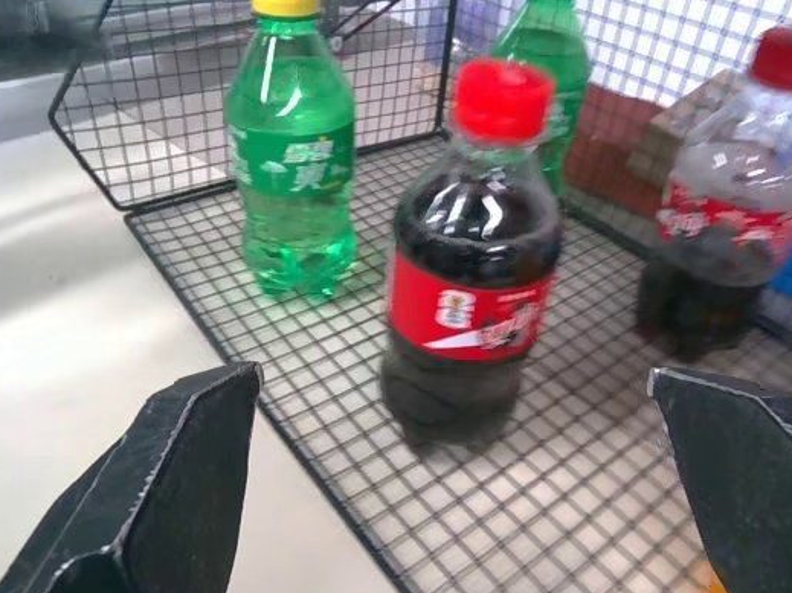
Q1. Would the cola bottle make it through a 9 centimeters-wide passage? (yes/no)
A1. yes

